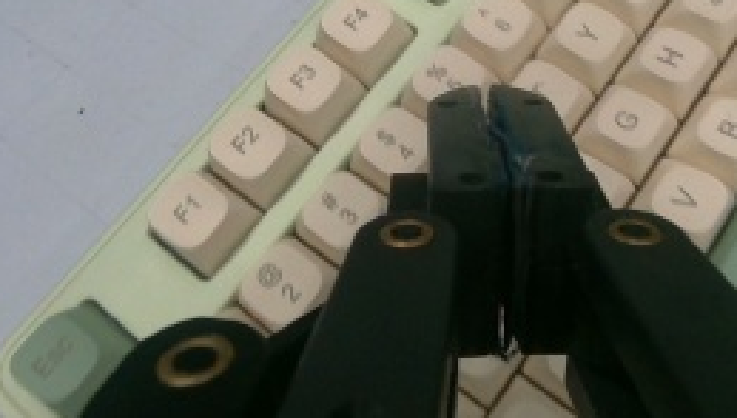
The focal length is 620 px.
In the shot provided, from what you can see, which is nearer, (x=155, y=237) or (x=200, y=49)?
(x=155, y=237)

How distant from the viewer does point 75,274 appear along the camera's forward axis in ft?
0.486

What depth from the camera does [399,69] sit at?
0.147m

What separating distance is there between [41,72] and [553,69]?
173 millimetres

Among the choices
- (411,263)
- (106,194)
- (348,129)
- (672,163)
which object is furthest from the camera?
(106,194)

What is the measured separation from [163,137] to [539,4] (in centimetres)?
11.9

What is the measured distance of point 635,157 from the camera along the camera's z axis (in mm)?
123

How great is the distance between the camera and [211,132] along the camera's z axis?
14.9 centimetres

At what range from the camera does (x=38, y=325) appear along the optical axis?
0.135 meters

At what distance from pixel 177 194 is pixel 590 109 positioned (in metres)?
0.092

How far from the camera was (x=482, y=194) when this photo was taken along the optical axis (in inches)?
3.18

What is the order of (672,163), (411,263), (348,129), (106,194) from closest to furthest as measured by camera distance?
(411,263) < (672,163) < (348,129) < (106,194)

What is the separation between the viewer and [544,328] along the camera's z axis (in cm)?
8.5

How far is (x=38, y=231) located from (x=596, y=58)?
0.164 meters

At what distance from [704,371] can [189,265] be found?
11.3 cm

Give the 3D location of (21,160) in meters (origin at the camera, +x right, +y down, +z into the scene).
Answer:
(-0.107, -0.015, 0.207)

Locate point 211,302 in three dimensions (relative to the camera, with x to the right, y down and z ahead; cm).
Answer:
(-3.3, 2.0, 13.9)

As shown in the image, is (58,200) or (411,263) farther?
(58,200)

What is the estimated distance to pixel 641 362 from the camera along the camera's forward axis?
0.060 metres

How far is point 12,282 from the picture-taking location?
0.190 m

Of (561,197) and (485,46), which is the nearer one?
(561,197)

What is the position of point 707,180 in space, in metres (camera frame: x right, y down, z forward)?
(0.069, -0.006, 0.117)
